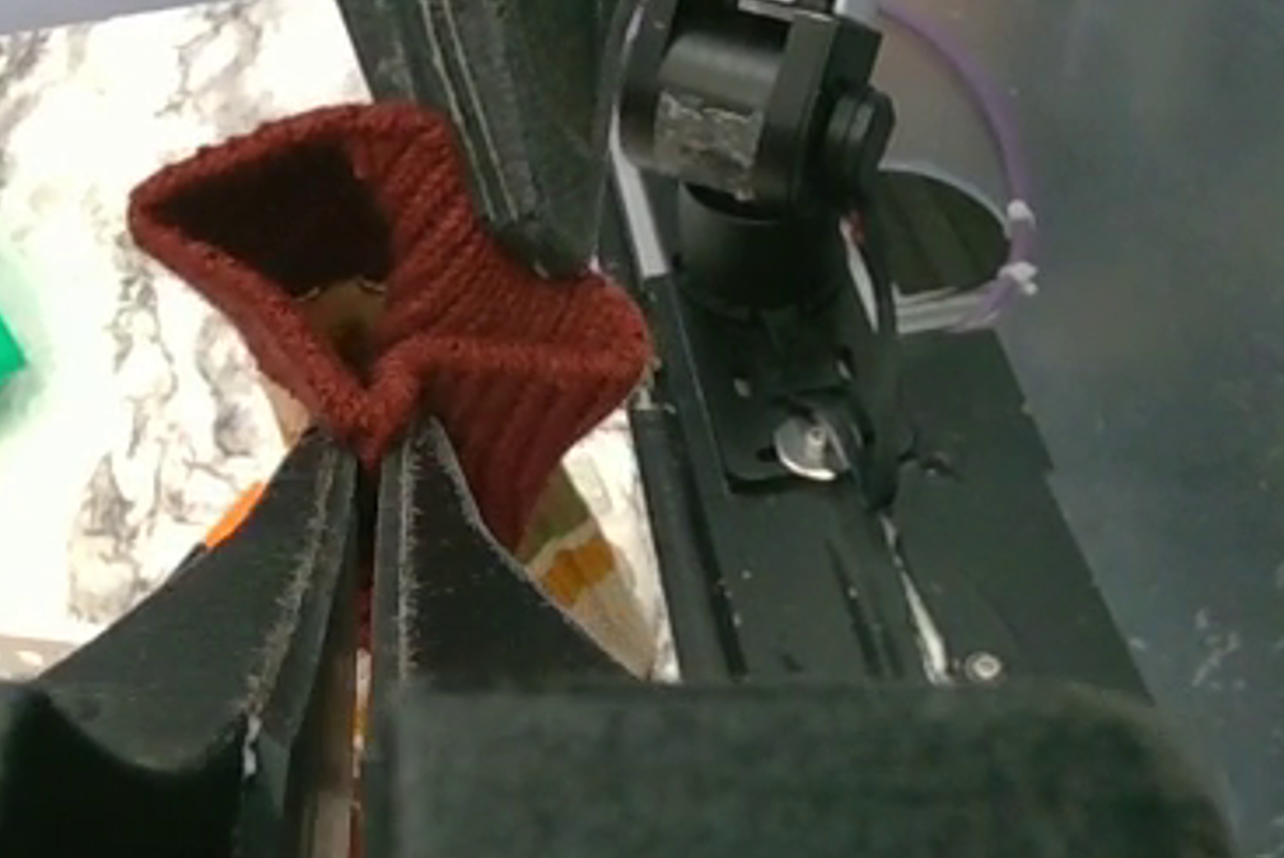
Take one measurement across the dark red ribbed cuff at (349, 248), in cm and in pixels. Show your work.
Real size ≈ 4.9 cm
Edges: (234, 137), (564, 455)
Size in the image = sqrt((564 - 234)^2 + (455 - 137)^2) = 458 px
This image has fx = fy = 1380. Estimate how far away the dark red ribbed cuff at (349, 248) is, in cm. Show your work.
Depth = focal length * real size / size in the image = 1380 * 4.9 / 458 = 14.8 cm
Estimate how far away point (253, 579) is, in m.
0.097
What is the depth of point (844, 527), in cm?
48.3
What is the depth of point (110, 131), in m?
0.689
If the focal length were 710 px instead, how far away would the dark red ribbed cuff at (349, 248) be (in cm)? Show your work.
Depth = focal length * real size / size in the image = 710 * 4.9 / 458 = 7.6 cm
